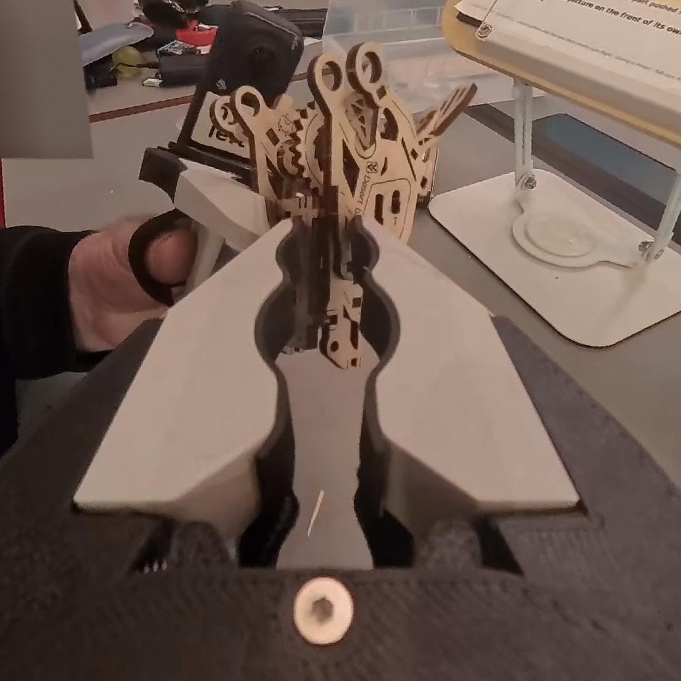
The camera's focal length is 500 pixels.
<question>Would the spot at pixel (399, 145) be more than 0.076 m from the camera in this shot?</question>
<answer>Yes.</answer>
<question>what depth is the spot at pixel (662, 4) at
Measure in meters.</question>
<answer>~0.306 m.</answer>
<question>From the camera's point of view, is the white stand located at (570, 253) or the model located at (353, 164) farther away?</question>
<answer>The white stand.</answer>
<question>How far from the camera would you say the spot at pixel (101, 268) is (meters)?</question>
<answer>~0.263 m.</answer>
<question>Tell me the distance from the camera to the spot at pixel (42, 187). Measure in meters.</question>
<answer>~0.523 m.</answer>
<question>What's the depth of the spot at pixel (476, 212) in this frame (meters)?</question>
<answer>~0.497 m.</answer>
<question>I need the actual distance from the white stand located at (570, 253) to the model located at (353, 164), not the on-screen one. Measure in meters.</question>
<answer>~0.368 m.</answer>
<question>What's the depth to the spot at pixel (413, 24) (meters)?</question>
<answer>~0.732 m.</answer>
